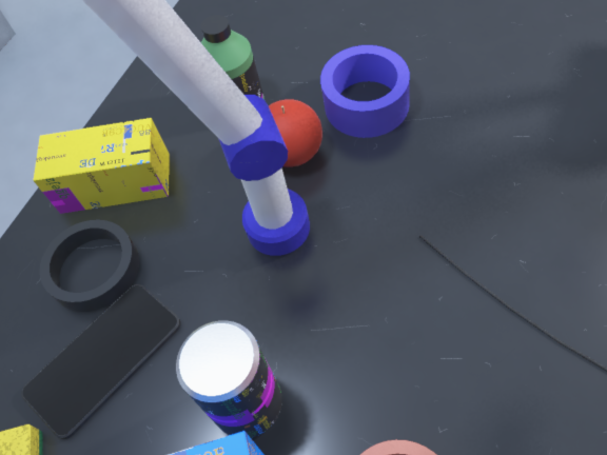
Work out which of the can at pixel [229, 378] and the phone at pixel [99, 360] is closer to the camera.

The closer one is the can.

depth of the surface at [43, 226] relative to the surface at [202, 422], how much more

My estimate is 13.8 cm.

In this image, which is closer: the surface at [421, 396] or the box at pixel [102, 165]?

It looks like the surface at [421, 396] is nearer.

